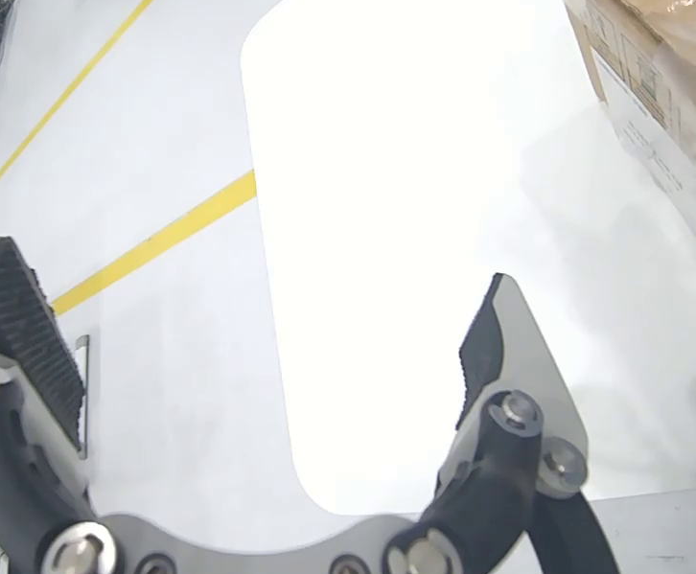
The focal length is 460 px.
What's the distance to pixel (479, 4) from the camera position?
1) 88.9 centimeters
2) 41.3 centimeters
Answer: 2)
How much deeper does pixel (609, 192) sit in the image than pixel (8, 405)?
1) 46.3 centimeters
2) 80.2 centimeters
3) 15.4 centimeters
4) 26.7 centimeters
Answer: 4)
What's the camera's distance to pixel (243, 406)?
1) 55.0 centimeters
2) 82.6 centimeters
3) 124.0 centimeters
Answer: 3)
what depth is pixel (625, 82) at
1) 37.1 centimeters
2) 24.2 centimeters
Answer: 2)
